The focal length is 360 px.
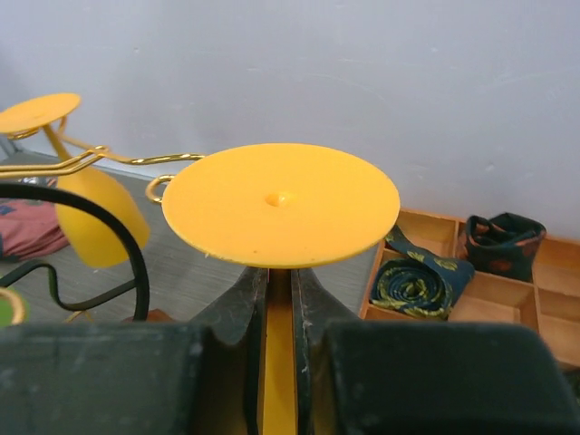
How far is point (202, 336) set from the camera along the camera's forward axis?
0.040m

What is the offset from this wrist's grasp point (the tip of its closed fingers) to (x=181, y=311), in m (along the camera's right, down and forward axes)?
(-0.130, 0.097, 0.306)

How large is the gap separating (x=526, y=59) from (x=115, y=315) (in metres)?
0.548

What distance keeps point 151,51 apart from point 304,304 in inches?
21.55

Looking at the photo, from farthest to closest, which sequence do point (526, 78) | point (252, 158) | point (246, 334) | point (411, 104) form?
point (411, 104)
point (526, 78)
point (252, 158)
point (246, 334)

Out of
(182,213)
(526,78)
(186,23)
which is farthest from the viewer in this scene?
(186,23)

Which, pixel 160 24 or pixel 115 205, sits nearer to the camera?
pixel 115 205

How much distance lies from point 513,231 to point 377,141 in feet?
0.640

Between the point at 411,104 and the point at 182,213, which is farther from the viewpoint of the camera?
the point at 411,104

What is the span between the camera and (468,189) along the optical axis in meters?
0.457

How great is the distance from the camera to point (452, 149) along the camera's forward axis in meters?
0.433

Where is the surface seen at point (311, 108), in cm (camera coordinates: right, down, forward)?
(3.5, -15.2, 47.6)

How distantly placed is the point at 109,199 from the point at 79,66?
14.79 inches

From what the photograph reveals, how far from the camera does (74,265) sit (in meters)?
0.530

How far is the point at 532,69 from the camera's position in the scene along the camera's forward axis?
34.8cm

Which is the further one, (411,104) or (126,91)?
(126,91)

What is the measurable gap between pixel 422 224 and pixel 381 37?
0.800 ft

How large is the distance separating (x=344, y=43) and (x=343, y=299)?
306 mm

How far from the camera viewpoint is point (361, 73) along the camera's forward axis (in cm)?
42.0

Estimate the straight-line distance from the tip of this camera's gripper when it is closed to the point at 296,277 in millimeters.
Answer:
35

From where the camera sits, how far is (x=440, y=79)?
15.27 inches

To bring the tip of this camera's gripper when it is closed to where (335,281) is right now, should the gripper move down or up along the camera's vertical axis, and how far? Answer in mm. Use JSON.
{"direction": "down", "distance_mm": 61}

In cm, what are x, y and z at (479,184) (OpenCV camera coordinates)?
(24.6, -4.7, 44.6)

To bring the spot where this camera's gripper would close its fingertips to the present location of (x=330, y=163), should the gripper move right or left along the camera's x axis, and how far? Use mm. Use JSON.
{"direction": "right", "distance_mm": 18}

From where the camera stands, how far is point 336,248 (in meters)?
0.092

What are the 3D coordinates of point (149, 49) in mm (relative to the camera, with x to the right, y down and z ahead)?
(-199, -254, 521)

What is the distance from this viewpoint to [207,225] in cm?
9.7
